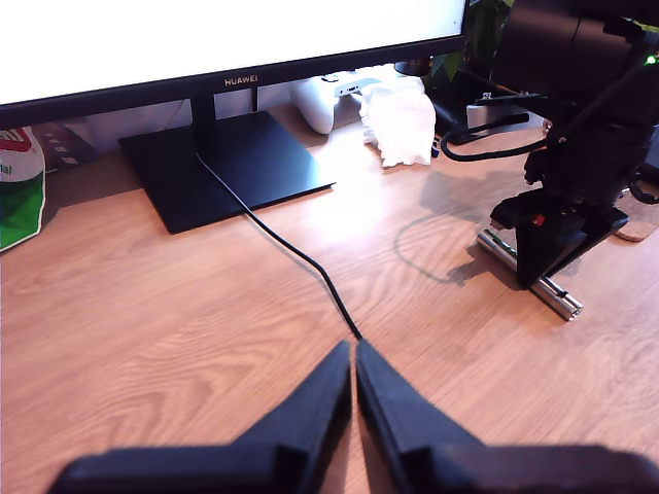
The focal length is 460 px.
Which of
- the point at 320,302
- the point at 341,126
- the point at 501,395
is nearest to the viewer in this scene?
the point at 501,395

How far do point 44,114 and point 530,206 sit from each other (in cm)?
37.4

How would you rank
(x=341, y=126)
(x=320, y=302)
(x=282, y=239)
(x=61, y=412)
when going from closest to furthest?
(x=61, y=412) < (x=320, y=302) < (x=282, y=239) < (x=341, y=126)

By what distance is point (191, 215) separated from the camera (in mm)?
452

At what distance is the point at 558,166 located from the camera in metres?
0.343

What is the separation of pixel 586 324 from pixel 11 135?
518mm

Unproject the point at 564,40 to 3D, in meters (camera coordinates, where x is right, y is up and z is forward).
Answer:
(0.138, 0.134, 0.290)

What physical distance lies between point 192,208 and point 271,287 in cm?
13.0

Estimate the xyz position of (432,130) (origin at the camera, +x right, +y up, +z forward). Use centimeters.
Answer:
(11.4, 15.7, 58.0)

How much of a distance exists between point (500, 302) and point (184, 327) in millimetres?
266

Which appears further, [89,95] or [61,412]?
[89,95]

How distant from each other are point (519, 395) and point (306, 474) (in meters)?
0.308

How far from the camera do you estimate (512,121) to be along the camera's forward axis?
0.379 m

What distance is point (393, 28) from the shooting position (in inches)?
18.91

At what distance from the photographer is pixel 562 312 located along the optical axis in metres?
0.397

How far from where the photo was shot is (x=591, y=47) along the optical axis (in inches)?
11.25

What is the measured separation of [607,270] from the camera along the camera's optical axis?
45.2 cm

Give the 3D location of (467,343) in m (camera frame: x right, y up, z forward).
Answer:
(0.101, -0.070, 0.372)

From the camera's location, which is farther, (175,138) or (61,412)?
(175,138)

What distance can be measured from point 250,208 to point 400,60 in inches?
8.94

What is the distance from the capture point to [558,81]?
0.304 m

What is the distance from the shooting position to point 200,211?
0.458 meters

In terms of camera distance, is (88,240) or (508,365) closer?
(508,365)
